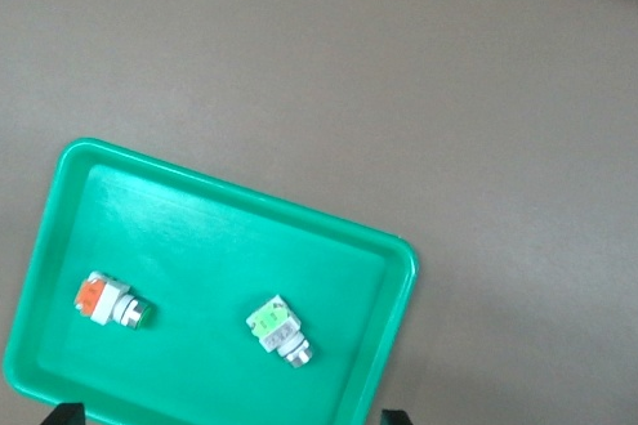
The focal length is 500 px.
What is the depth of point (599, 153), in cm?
43.9
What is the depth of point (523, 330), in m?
0.456
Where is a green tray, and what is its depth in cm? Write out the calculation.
Pixel: (204, 246)
Edge pixels: (30, 263), (379, 375)
Size in the image = sqrt((379 - 30)**2 + (375 - 263)**2) = 367 px
Actual size ~ 33.6 cm
Distance = focal length * actual size / size in the image = 500 * 33.6 / 367 = 45.8 cm
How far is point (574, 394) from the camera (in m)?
0.457
